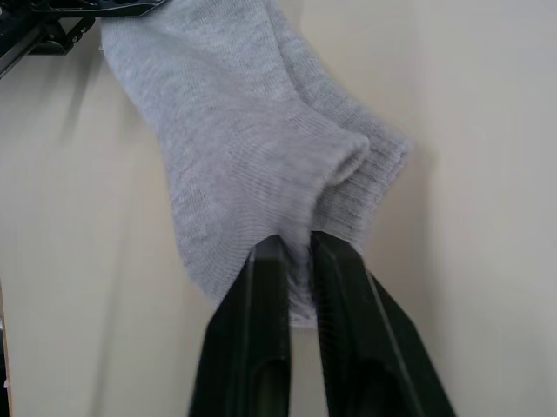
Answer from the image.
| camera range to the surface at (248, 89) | 14.2 centimetres |
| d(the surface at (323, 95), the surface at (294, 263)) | 7.2 centimetres |
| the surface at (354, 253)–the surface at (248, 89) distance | 9.2 centimetres |
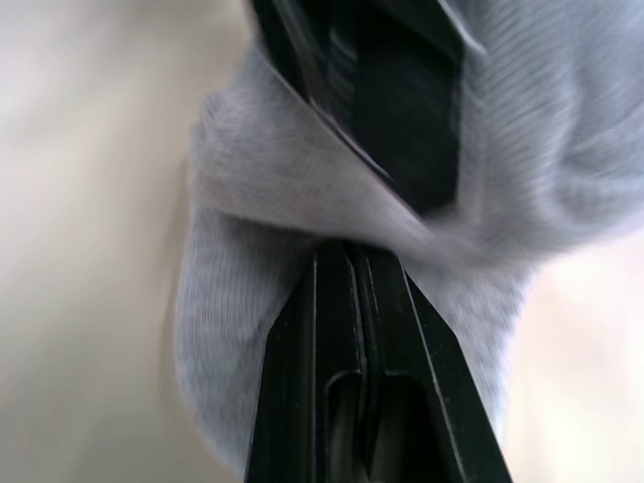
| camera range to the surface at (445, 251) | 7.7 centimetres |
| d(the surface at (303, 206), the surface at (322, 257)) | 1.0 centimetres |
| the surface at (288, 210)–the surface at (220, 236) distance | 1.9 centimetres |
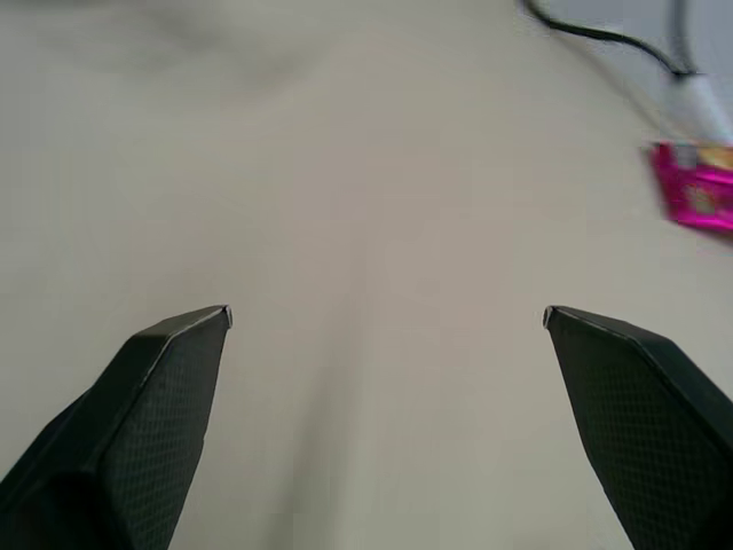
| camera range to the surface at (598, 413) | 8.0 centimetres |
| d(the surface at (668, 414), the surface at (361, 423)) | 13.0 centimetres |
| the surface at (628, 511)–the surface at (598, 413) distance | 1.6 centimetres |
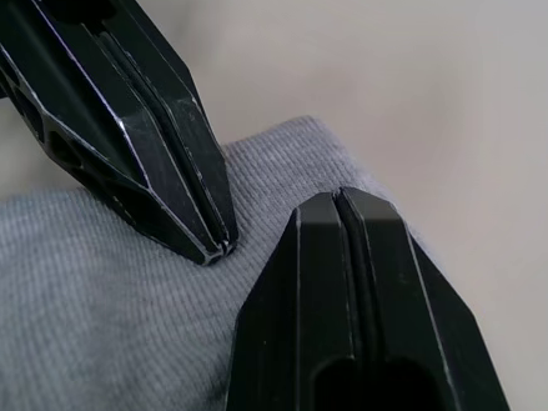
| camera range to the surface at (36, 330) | 7.9 centimetres |
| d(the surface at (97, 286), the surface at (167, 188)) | 2.3 centimetres |
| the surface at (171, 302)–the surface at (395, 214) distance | 4.3 centimetres |
